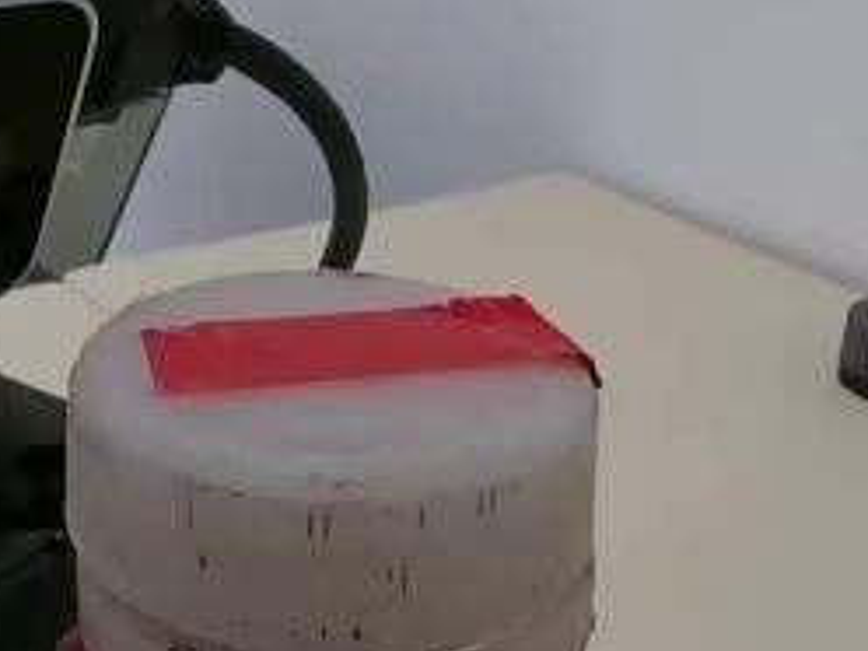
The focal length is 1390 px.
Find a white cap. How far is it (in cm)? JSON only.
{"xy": [323, 502], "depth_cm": 8.7}
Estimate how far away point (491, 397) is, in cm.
9.6
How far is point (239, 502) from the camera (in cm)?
8.8
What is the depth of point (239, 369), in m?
0.10
